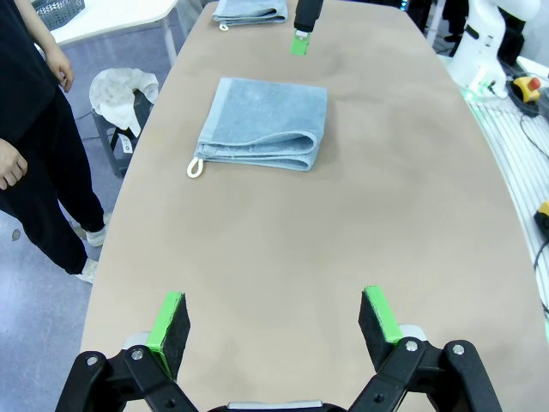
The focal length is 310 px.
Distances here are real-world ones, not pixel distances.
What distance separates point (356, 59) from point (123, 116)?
about 106.1 cm

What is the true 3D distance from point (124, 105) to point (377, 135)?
about 117.2 cm

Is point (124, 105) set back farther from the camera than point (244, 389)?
yes

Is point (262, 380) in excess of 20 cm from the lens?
yes

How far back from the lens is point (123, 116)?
about 122.3 cm

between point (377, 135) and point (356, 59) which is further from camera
point (356, 59)

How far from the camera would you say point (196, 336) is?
about 30.9 cm

